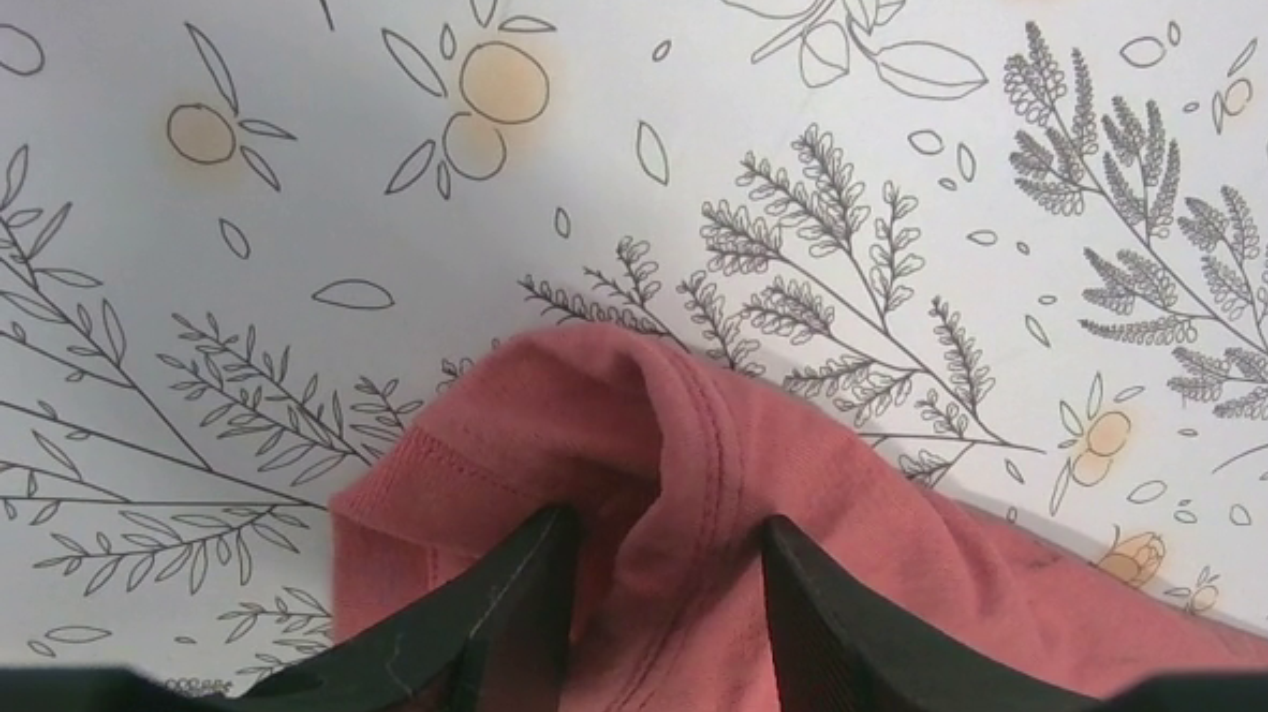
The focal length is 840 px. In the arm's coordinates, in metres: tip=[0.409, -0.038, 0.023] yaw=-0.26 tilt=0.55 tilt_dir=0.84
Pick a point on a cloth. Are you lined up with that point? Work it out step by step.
Cloth: pixel (674, 453)
Going straight down, the gripper lands at: (662, 532)
Error right in the picture ≈ -0.001 m
Error up in the picture ≈ 0.020 m
Picture right, in the arm's axes = (cos(yaw), sin(yaw)) = (cos(-0.26), sin(-0.26)) = (0.966, -0.257)
Picture up, in the arm's axes = (-sin(yaw), cos(yaw)) = (0.257, 0.966)
Move = error right · picture right + error up · picture up = -0.001 · (0.966, -0.257) + 0.020 · (0.257, 0.966) = (0.004, 0.020) m
Goal = tip + move = (0.409, -0.038) + (0.004, 0.020) = (0.413, -0.018) m
Distance to move = √(0.004² + 0.020²) = 0.02040 m
Lined up (within 0.02 m)? 0.02040 ≥ 0.02, so no
